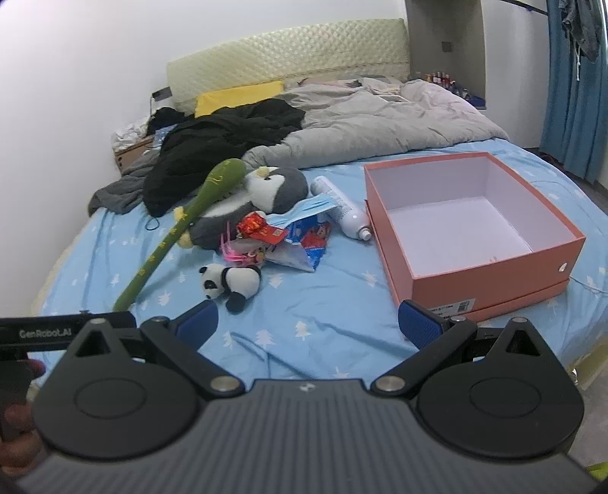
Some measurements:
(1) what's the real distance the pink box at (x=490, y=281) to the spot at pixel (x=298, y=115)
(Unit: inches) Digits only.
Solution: 36.7
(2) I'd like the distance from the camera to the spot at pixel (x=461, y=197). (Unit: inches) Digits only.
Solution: 23.7
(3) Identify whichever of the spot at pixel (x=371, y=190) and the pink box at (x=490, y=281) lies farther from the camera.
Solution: spot at pixel (x=371, y=190)
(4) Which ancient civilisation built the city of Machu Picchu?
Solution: The Inca
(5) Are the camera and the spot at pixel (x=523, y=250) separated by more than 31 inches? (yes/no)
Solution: No
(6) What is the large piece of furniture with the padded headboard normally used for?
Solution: It is normally used for sleeping or resting on.
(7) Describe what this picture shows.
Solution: A two-jawed gripper faces a bed with a light blue sheet, on which there are soft toys, a large open box, a white cylindrical container and rumpled bedding.
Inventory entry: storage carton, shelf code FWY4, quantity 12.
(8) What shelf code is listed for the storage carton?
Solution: FWY4
